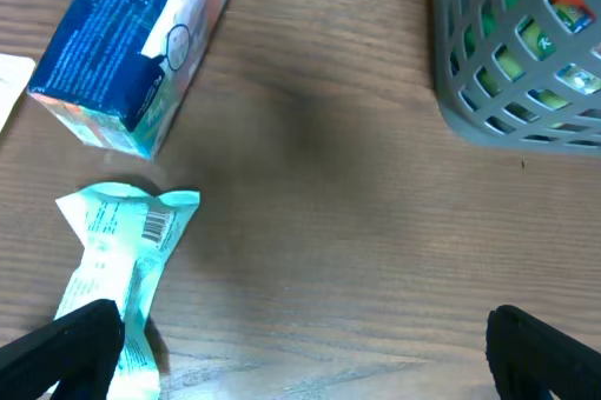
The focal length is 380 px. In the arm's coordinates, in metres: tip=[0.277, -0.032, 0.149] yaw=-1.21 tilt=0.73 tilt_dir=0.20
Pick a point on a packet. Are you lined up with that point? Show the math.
Packet: pixel (127, 224)
Going straight down, the gripper lands at: (267, 305)
Gap right in the image ≈ -0.081 m
Gap up in the image ≈ 0.044 m
Image right, in the arm's axes = (cos(yaw), sin(yaw)) = (cos(-1.21), sin(-1.21)) = (0.353, -0.936)
Image up, in the arm's axes = (-sin(yaw), cos(yaw)) = (0.936, 0.353)
Move = gap right · image right + gap up · image up = -0.081 · (0.353, -0.936) + 0.044 · (0.936, 0.353) = (0.013, 0.091) m
Goal = tip + move = (0.277, -0.032) + (0.013, 0.091) = (0.290, 0.059) m
Distance to move = √(0.013² + 0.091²) = 0.092 m
Lined up (within 0.02 m)? 0.092 ≥ 0.02, so no
